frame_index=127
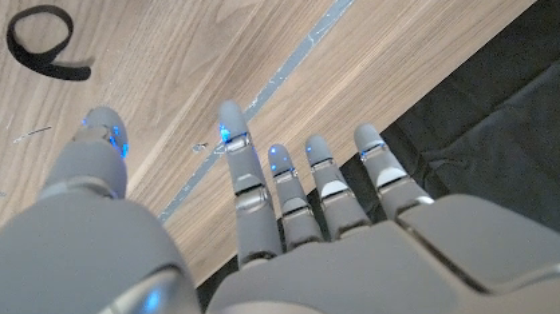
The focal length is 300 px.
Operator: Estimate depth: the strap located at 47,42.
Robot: About 9.0 inches.
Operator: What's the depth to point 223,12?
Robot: About 10.8 inches.
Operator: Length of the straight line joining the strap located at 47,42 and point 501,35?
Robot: About 23.4 inches.
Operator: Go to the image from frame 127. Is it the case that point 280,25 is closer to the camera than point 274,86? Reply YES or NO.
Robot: YES.
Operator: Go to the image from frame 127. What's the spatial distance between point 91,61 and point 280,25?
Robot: About 7.0 inches.
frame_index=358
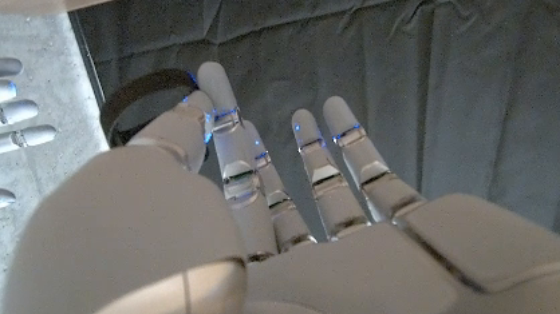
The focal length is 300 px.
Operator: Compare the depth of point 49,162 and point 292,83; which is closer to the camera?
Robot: Point 292,83.
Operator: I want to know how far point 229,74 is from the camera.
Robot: About 24.5 inches.
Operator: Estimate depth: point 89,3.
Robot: About 23.7 inches.
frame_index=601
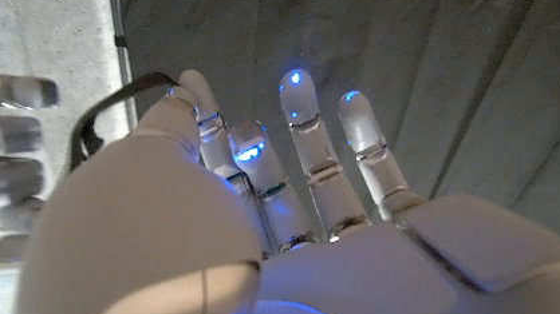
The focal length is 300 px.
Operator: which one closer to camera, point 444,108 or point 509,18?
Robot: Point 509,18.
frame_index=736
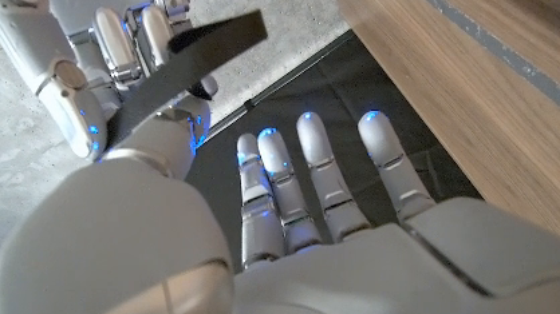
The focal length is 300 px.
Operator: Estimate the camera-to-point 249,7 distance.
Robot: About 28.5 inches.
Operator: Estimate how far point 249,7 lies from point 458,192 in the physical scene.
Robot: About 22.6 inches.
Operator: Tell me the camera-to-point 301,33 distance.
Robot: About 31.7 inches.
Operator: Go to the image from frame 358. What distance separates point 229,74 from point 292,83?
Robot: About 5.5 inches.
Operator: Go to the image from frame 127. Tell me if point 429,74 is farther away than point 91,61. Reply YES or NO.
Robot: YES.
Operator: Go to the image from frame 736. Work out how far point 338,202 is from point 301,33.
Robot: About 29.6 inches.
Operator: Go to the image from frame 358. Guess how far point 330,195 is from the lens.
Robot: About 5.0 inches.
